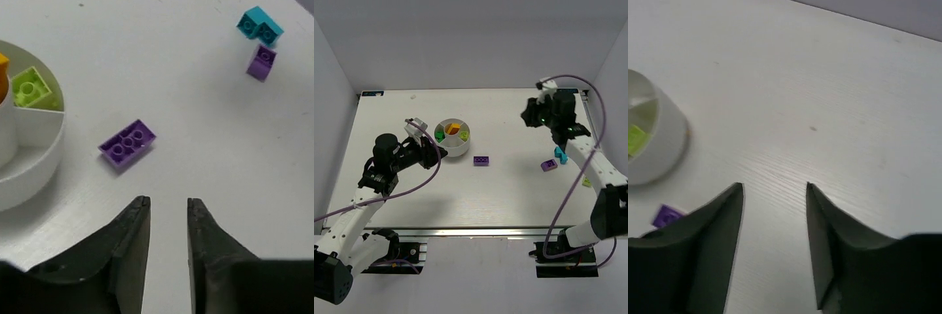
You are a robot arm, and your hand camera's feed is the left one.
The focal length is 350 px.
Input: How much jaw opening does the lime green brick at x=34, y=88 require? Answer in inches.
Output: 1.3 in
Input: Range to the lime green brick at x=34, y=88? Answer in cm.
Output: 31.3 cm
